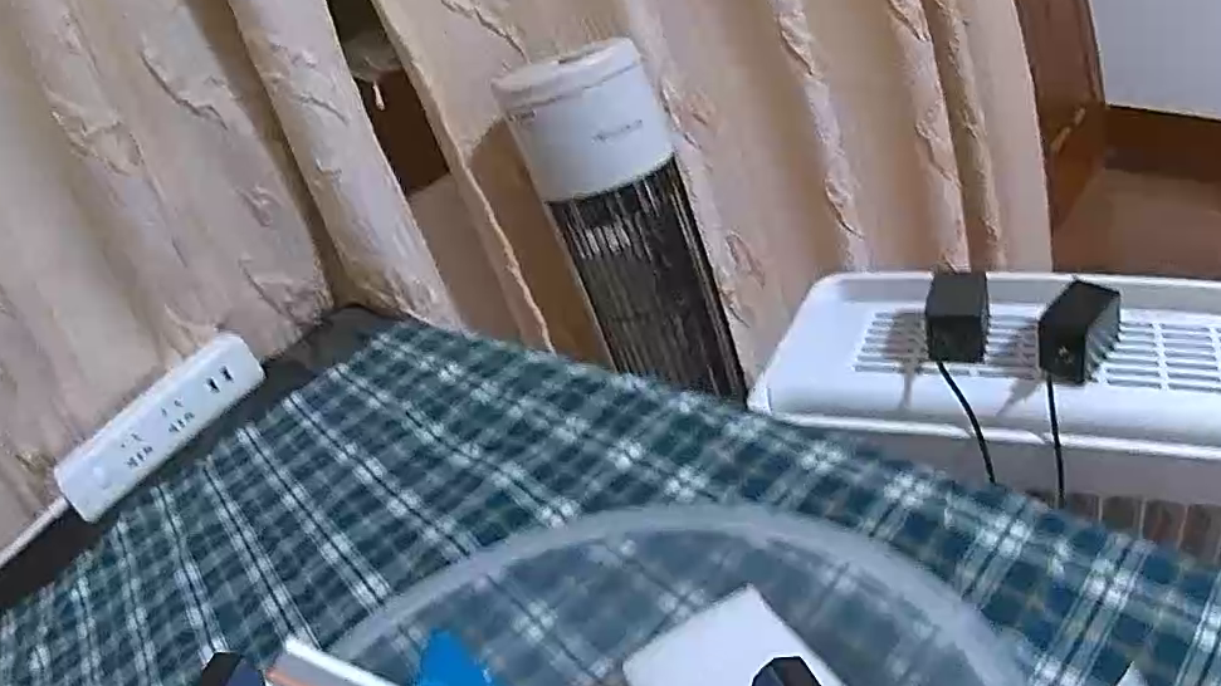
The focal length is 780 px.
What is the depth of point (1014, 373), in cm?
42.6
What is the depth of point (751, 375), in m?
0.734
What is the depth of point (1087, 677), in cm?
15.4
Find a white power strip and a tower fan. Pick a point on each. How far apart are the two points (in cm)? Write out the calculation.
White power strip: pixel (204, 383), depth ≈ 56.9 cm
Tower fan: pixel (589, 123), depth ≈ 53.1 cm
Difference in the image plane ≈ 35.0 cm
Depth difference = 56.9 - 53.1 = 3.8 cm
Distance = √(difference in the image plane² + depth difference²) = √(35.0² + 3.8²) = 35.2 cm
